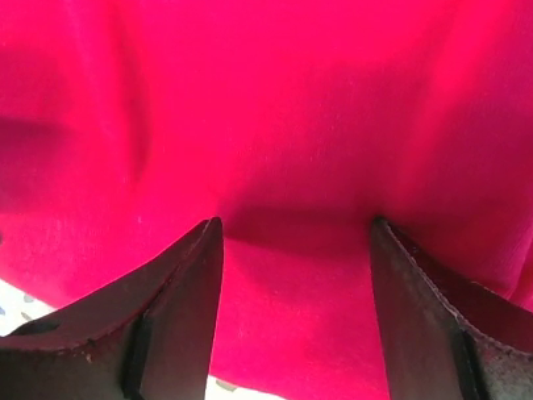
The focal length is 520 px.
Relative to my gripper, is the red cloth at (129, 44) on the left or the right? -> left
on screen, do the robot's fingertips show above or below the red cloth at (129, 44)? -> below
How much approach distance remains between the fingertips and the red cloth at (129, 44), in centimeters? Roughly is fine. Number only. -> 3
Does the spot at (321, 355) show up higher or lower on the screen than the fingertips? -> lower
